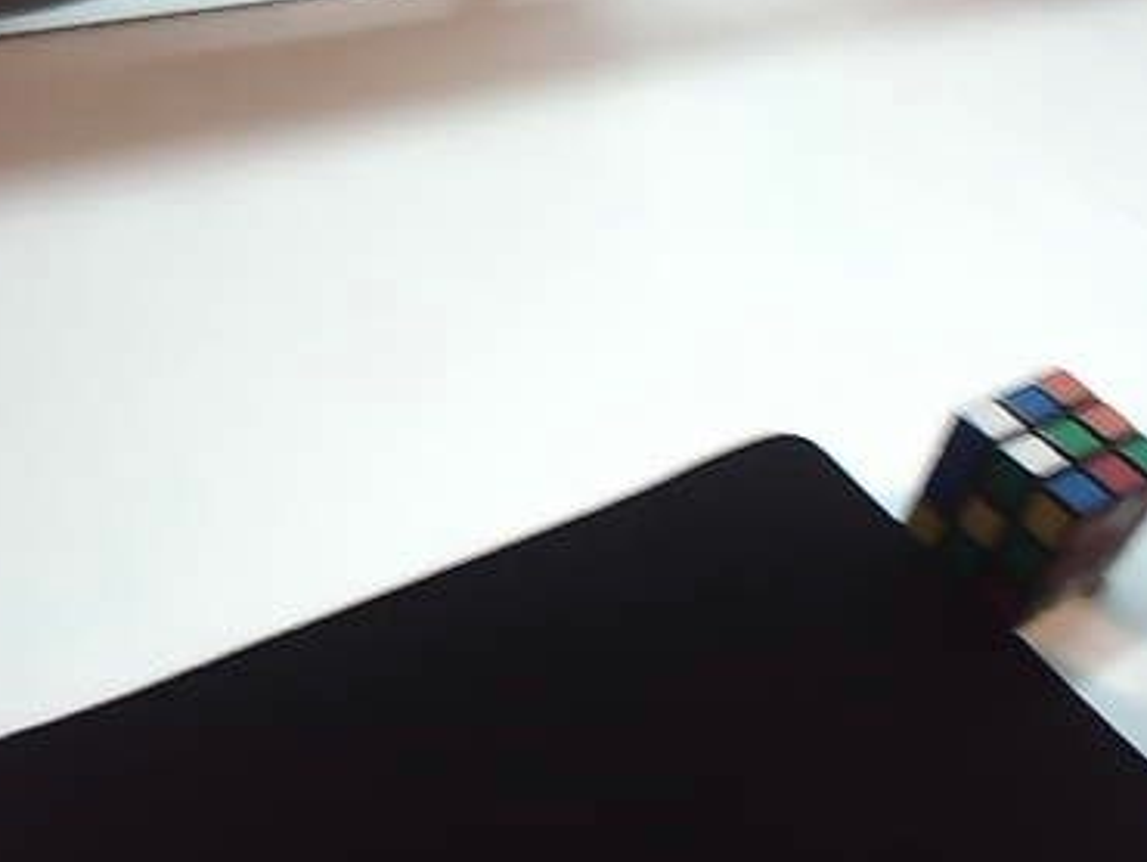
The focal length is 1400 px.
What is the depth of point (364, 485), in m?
0.473
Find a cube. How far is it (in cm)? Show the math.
Location: (1046, 479)
Edges: (961, 580), (1102, 404)
Span in the image = √((1102 − 961)² + (580 − 404)²) = 226 px
Actual span ≈ 7.7 cm
Distance from the camera = focal length × actual span ÷ span in the image = 1400 × 7.7 ÷ 226 = 47.7 cm
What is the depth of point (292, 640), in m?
0.420
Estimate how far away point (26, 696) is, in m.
0.392
